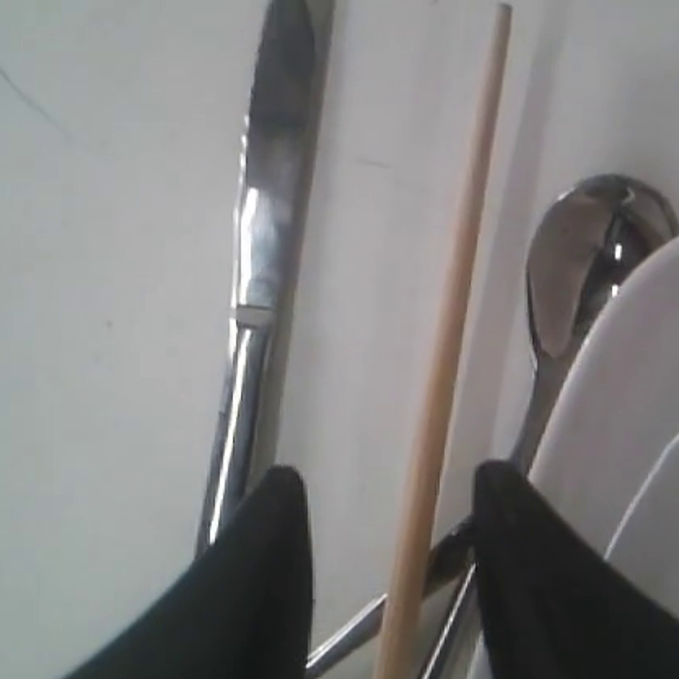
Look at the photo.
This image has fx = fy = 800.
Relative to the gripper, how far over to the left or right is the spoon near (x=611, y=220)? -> Looks like 5 cm to the right.
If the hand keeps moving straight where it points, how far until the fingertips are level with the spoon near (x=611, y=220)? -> 7 cm along the approach axis.
